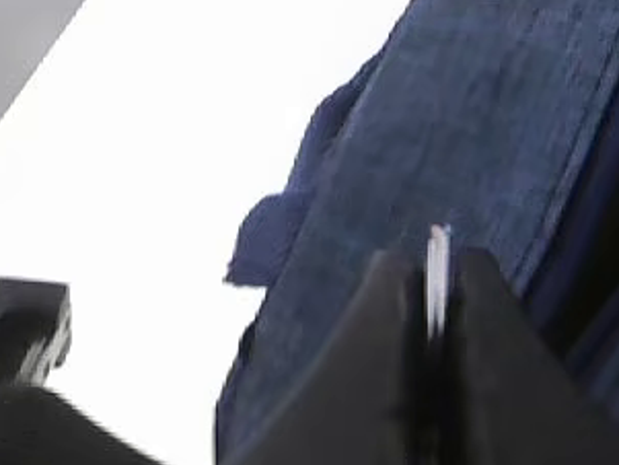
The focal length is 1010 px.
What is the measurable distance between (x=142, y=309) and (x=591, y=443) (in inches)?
18.33

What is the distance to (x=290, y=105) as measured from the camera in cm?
53.0

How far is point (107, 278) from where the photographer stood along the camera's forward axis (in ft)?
1.856

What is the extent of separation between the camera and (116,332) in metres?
0.538

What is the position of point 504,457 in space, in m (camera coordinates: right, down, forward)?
(0.015, 0.017, 0.077)

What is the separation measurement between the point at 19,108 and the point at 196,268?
0.910 ft

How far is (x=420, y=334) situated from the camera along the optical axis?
0.330ft

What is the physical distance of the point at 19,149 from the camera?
0.703m

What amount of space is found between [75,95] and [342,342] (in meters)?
0.620

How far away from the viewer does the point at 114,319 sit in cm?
54.4

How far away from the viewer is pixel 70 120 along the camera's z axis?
26.61 inches

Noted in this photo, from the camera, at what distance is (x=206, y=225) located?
530 millimetres

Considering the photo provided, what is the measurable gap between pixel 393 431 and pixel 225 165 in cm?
46.7

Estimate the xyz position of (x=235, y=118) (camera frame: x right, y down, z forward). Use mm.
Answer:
(-40, -62, 557)

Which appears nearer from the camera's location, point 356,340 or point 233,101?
point 356,340

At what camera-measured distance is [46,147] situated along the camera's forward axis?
0.680 meters

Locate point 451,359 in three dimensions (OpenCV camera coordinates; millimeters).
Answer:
(14, 12, 98)

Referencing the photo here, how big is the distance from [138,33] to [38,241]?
14.8 cm

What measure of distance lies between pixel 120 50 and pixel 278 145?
0.673 feet
